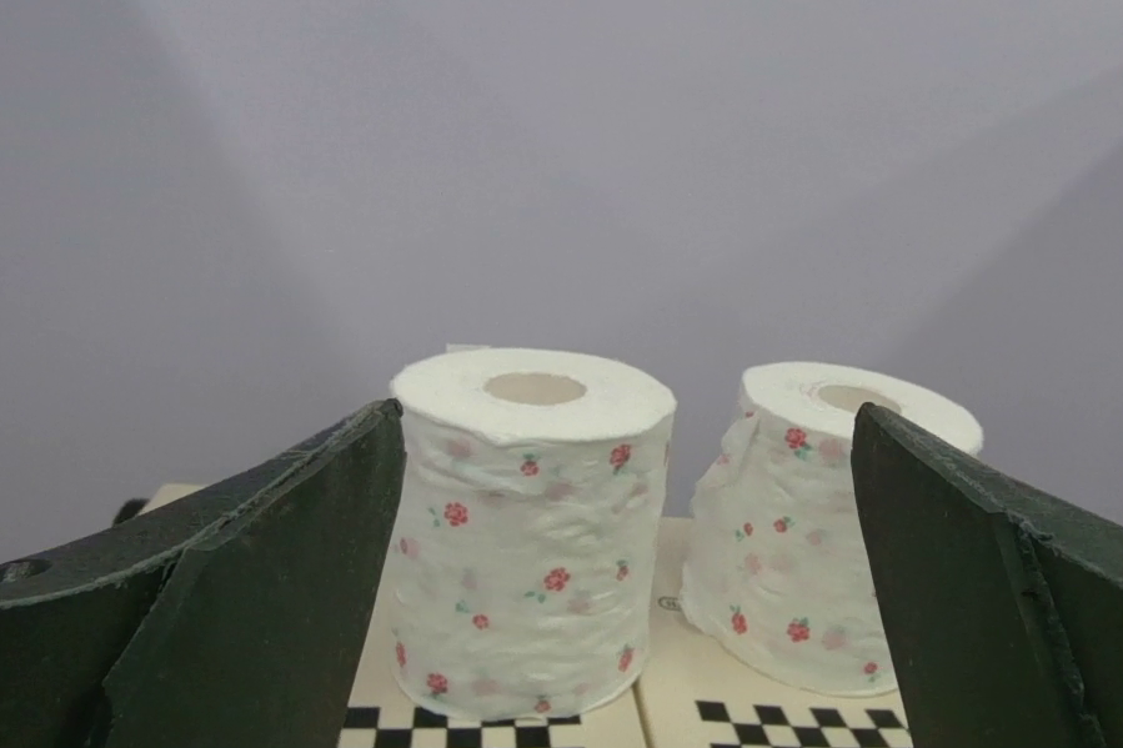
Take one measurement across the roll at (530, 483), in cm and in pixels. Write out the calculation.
True size ≈ 14.0 cm
Opposite edges: (524, 716), (534, 350)
Size in the image = √((534 - 524)² + (716 - 350)²) = 366 px
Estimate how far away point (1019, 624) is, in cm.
8.6
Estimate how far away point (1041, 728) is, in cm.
8.2
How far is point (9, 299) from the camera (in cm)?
52.3
